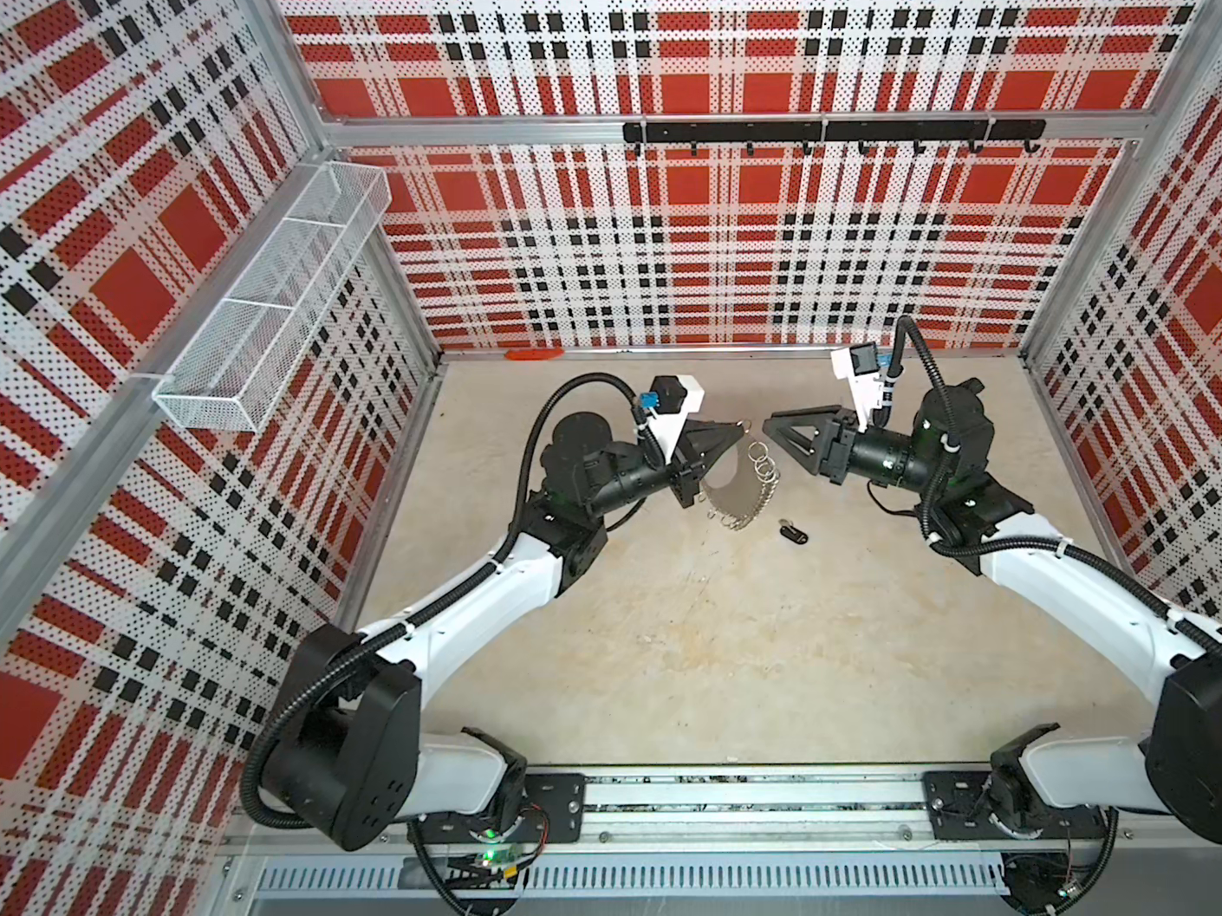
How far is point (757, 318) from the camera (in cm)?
126.4
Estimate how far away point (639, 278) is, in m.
1.179
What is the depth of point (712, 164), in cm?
99.3
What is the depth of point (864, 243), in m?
1.122
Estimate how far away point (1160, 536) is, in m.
0.939
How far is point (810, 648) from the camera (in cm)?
87.5
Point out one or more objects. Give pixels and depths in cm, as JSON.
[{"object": "black key tag with key", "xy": [789, 529], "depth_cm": 99.0}]
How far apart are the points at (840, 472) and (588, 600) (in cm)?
45.6
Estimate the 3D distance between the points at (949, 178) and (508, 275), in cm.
77.5
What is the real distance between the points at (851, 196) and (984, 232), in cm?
24.9
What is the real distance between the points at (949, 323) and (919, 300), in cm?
8.7
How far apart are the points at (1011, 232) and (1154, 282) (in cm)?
23.5
